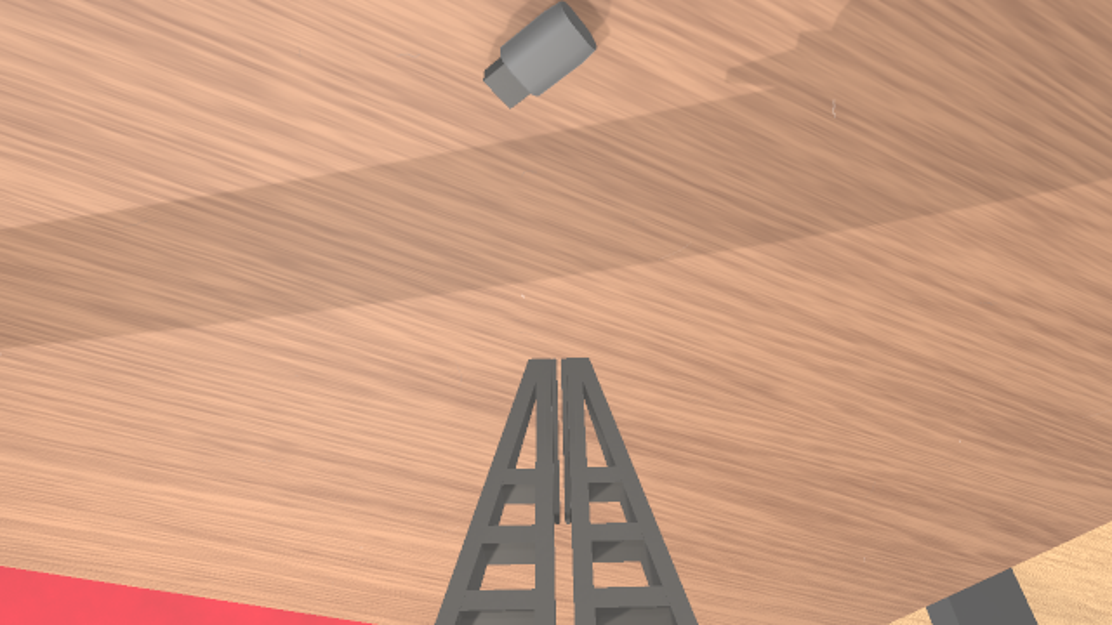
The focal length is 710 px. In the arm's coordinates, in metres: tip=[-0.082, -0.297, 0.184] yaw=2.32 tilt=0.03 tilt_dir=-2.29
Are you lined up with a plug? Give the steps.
Plug: at (539, 54)
Spot straight below the gripper: (553, 99)
Gap right in the picture ≈ -0.004 m
Gap up in the picture ≈ 0.021 m
Picture right, in the arm's axes = (cos(yaw), sin(yaw)) = (cos(2.32), sin(2.32)) = (-0.681, 0.732)
Picture up, in the arm's axes = (-sin(yaw), cos(yaw)) = (-0.732, -0.681)
Move = gap right × picture right + gap up × picture up = -0.004 × (-0.681, 0.732) + 0.021 × (-0.732, -0.681) = (-0.013, -0.017) m
New position = tip + move = (-0.082, -0.297) + (-0.013, -0.017) = (-0.095, -0.314) m
Length of the move = √((-0.013)² + (-0.017)²) = 0.021 m
Lined up (within 0.02 m)? 0.021 ≥ 0.02, so no
